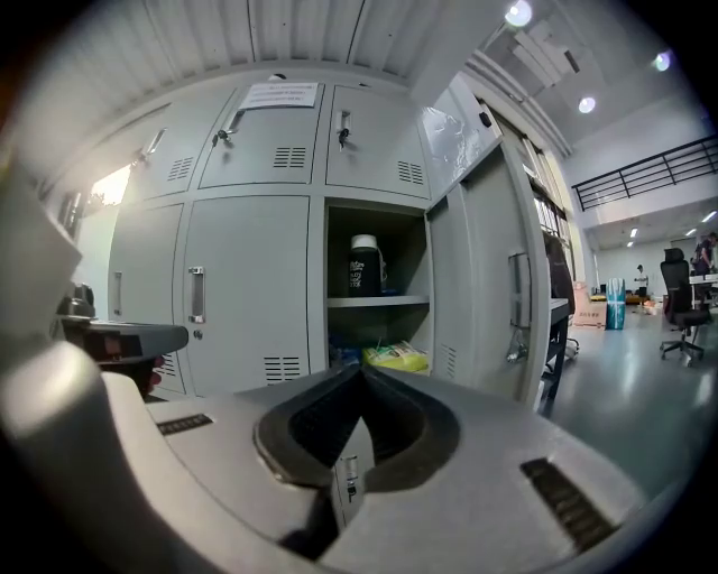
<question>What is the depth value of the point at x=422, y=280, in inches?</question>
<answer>19 in</answer>
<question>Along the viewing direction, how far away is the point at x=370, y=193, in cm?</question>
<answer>35 cm</answer>
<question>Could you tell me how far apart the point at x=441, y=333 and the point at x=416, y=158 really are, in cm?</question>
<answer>45 cm</answer>
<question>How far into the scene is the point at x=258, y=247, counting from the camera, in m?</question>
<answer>0.29 m</answer>
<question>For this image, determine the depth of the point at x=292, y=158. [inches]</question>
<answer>12 in</answer>
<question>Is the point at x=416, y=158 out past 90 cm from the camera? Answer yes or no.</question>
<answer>no</answer>
